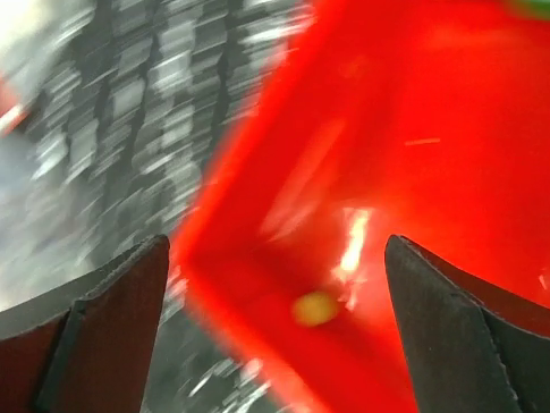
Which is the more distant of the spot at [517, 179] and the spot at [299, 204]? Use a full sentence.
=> Comparing how far the spot at [517, 179] and the spot at [299, 204] are from the camera, the farther is the spot at [299, 204].
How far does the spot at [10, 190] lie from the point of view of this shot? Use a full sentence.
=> From the viewpoint of this photo, the spot at [10, 190] is 20.9 inches away.
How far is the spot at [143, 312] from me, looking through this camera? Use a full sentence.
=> Seen from the camera, the spot at [143, 312] lies at a depth of 4.9 inches.
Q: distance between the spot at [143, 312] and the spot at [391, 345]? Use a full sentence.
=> As the crow flies, the spot at [143, 312] to the spot at [391, 345] is 8.9 inches.
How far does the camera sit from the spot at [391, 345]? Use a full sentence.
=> The estimated depth of the spot at [391, 345] from the camera is 12.0 inches.
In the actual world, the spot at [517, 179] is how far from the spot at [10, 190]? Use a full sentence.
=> The spot at [517, 179] and the spot at [10, 190] are 21.1 inches apart.
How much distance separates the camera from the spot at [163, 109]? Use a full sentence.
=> The spot at [163, 109] appears at a camera distance of 16.4 inches.
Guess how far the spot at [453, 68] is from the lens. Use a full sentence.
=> The photo places the spot at [453, 68] at a depth of 11.2 inches.
